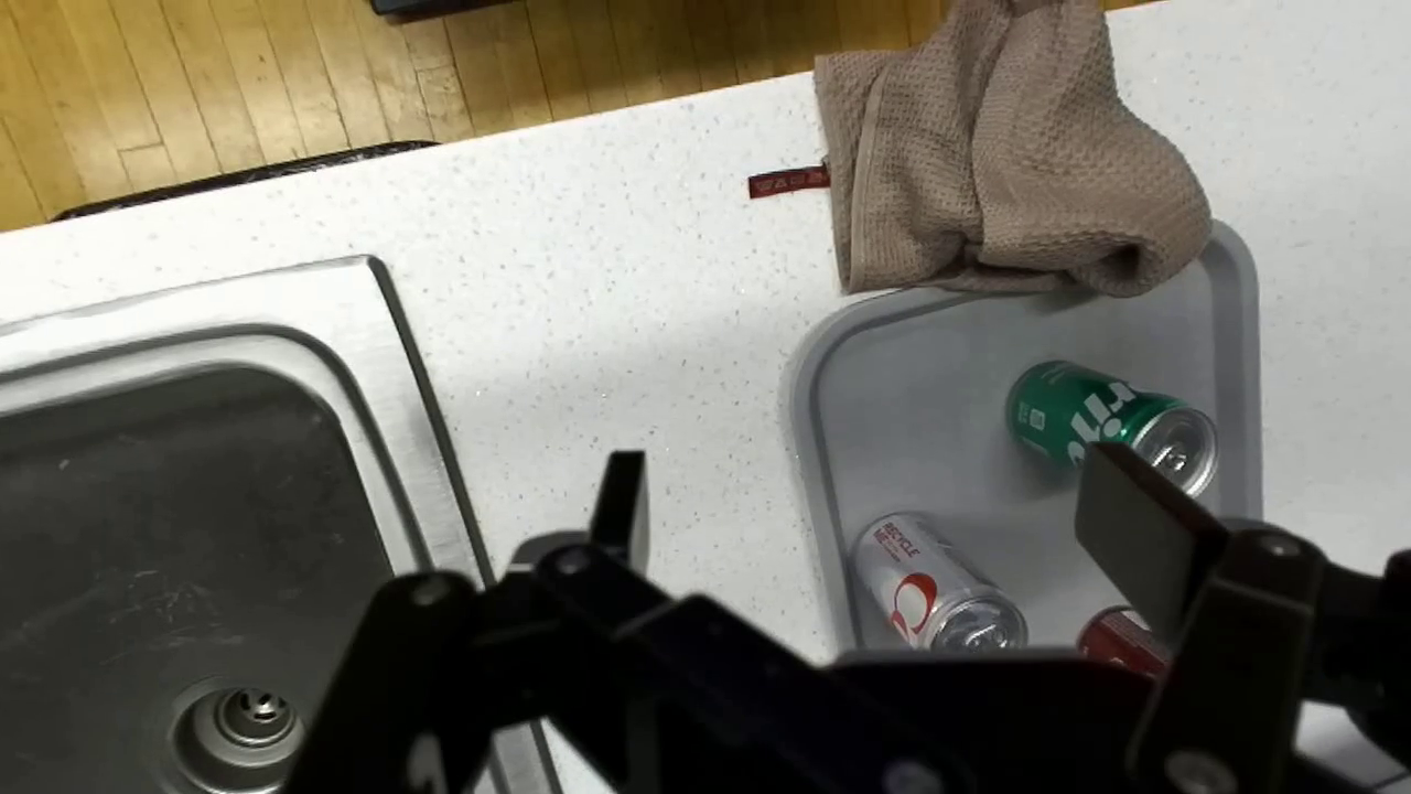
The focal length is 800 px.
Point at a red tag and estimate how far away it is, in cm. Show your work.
Position in the image: (787, 182)
Endpoints: (748, 188), (828, 174)
Span in the image = √((828 - 748)² + (188 - 174)²) = 81 px
True span ≈ 4.5 cm
Depth = focal length × true span / span in the image = 800 × 4.5 / 81 = 44.4 cm
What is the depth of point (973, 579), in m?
0.408
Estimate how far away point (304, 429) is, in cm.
52.9
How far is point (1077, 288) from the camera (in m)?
0.484
